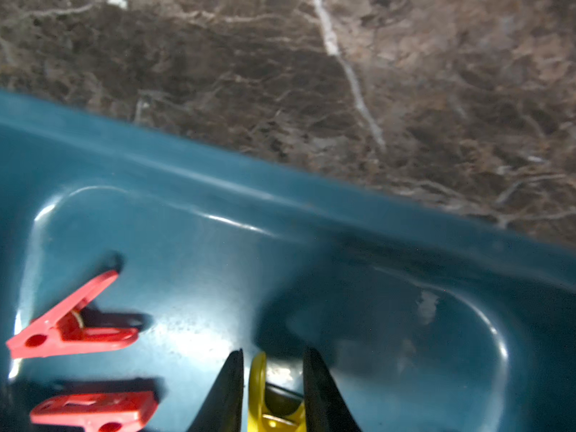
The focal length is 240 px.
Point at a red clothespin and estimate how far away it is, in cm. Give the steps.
Location: (99, 411)
Edge pixels: (30, 416), (155, 410)
Size in pixels = √((155 - 30)² + (416 - 410)²) = 125 px
Real size ≈ 5.6 cm
Depth = focal length × real size / size in pixels = 240 × 5.6 / 125 = 10.8 cm
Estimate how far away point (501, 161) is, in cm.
9.6
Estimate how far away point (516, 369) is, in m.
0.10
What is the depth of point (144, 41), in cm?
10.6
